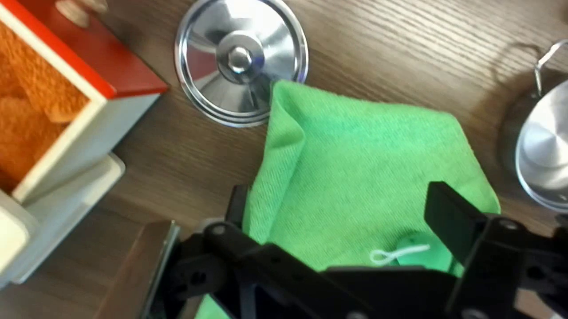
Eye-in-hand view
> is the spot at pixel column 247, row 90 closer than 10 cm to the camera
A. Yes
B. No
B.
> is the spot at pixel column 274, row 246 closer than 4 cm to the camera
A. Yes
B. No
B.
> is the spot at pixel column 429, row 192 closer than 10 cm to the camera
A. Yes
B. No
B.
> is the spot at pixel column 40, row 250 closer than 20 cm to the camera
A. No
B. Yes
A.
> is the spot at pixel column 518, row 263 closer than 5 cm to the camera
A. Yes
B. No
B.
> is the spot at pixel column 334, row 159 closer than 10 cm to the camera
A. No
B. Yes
A.
